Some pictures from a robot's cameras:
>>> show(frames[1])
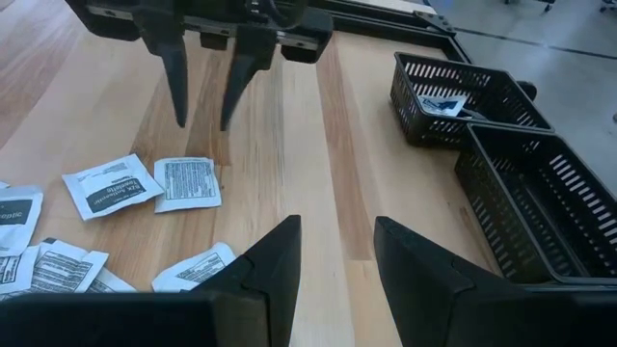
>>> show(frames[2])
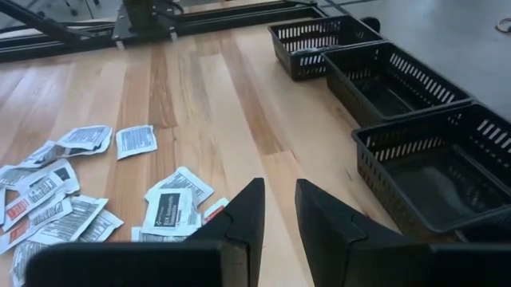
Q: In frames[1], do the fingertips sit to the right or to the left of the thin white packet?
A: right
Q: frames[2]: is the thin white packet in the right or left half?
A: left
